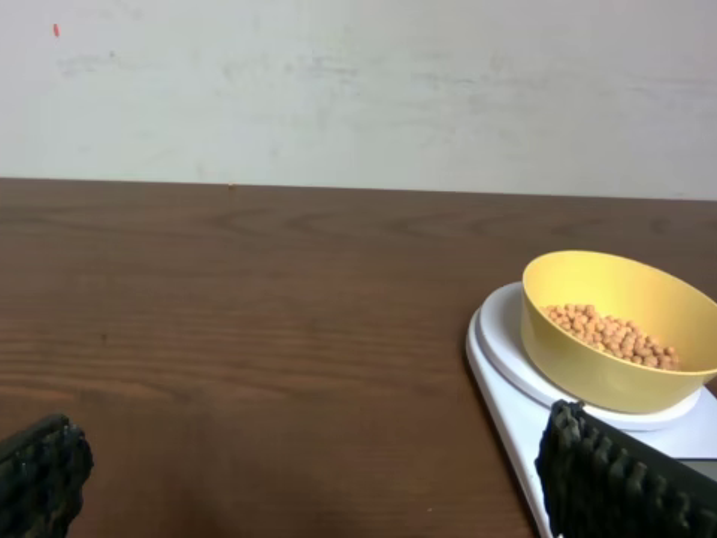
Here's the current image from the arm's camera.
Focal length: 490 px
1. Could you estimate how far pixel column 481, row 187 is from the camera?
0.66 m.
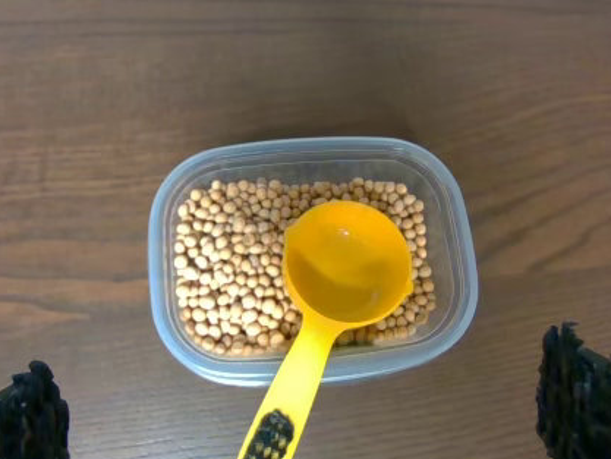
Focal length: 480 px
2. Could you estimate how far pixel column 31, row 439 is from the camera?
0.08 m.
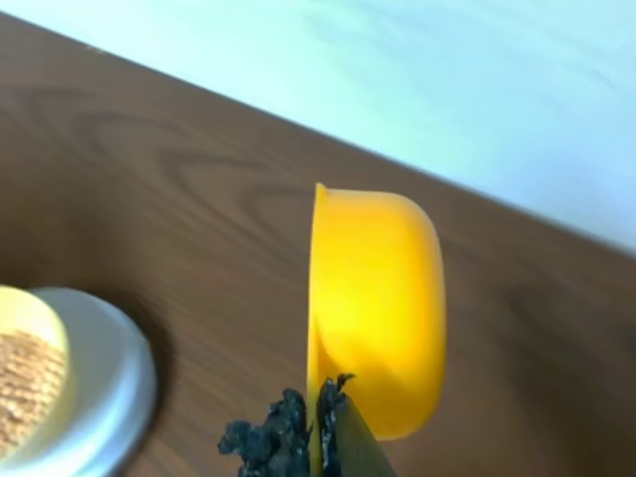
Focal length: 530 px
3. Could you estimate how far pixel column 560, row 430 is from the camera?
0.36 m.
